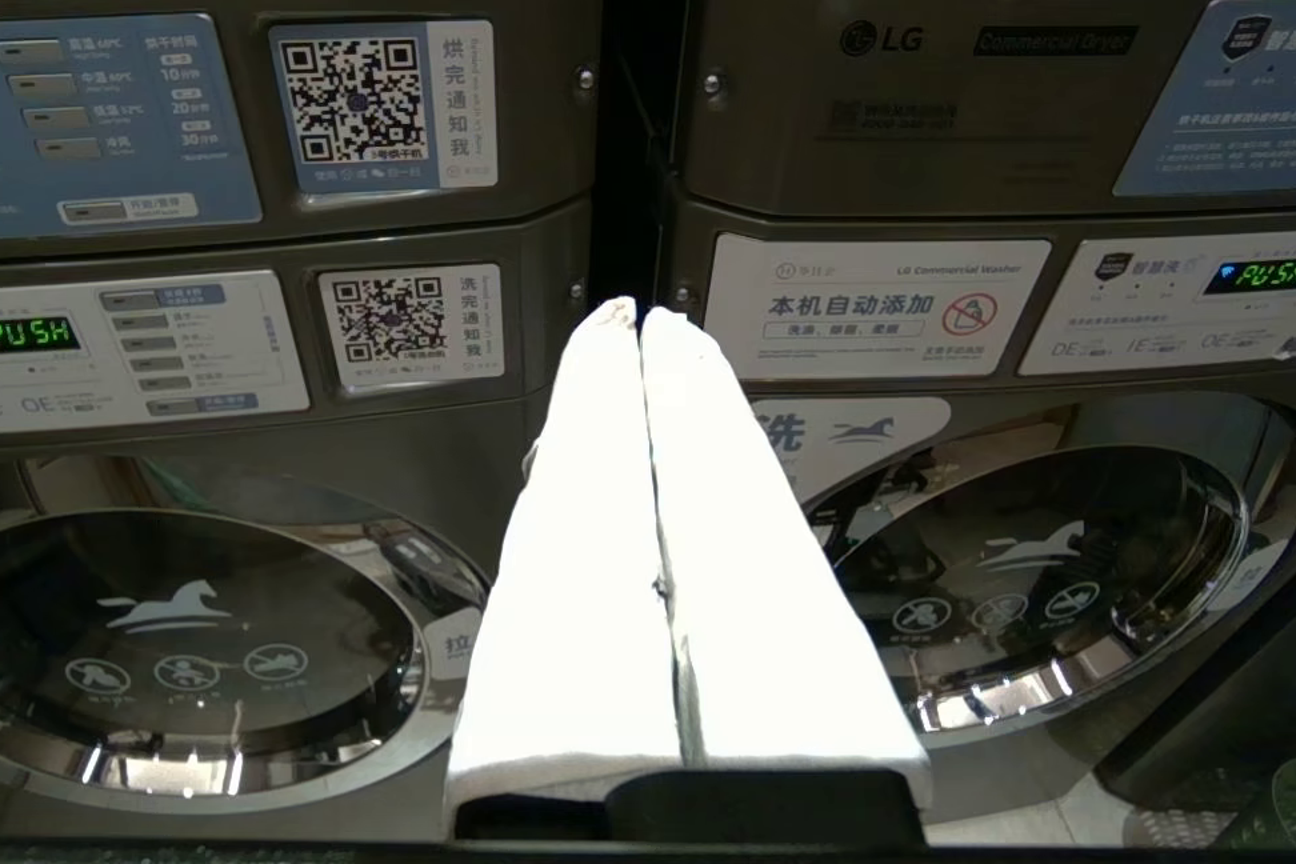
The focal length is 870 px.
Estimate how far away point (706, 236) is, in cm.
51.0
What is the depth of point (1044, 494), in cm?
71.2
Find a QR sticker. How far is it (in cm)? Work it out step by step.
Position in the image: (352, 75)
Endpoints: (292, 103), (422, 97)
Size in the image = sqrt((422 - 292)**2 + (103 - 97)**2) = 130 px
True size ~ 6.1 cm
Depth = focal length * true size / size in the image = 870 * 6.1 / 130 = 40.8 cm
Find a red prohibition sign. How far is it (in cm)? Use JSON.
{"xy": [968, 315], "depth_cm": 54.0}
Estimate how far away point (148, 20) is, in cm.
37.3
